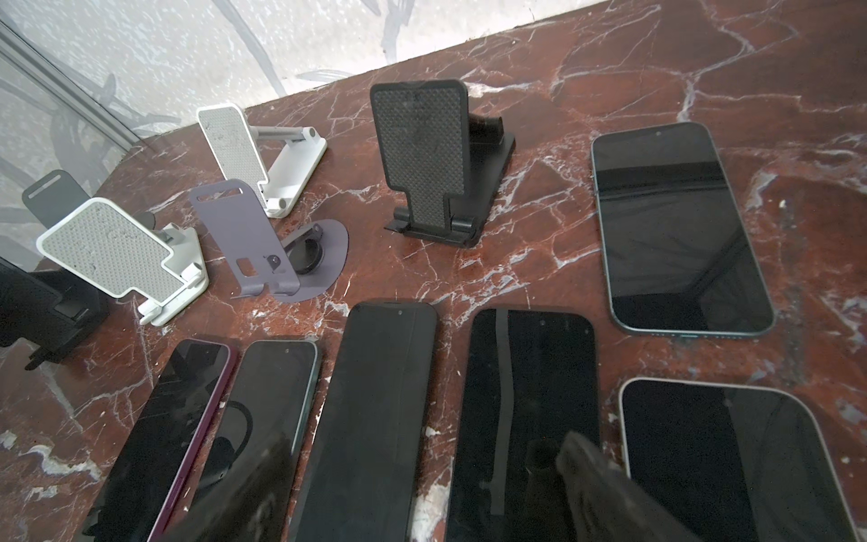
Verify: TCP axis passes within 45 mm of the black stand seen at (x=447, y=149). no
In this wrist-cam shot, is the white phone stand seen at (x=230, y=136) on the left or the right side of the fingers? left
In its own camera frame, must the tool tip rise or drop to point straight at the white phone stand seen at (x=230, y=136)? up
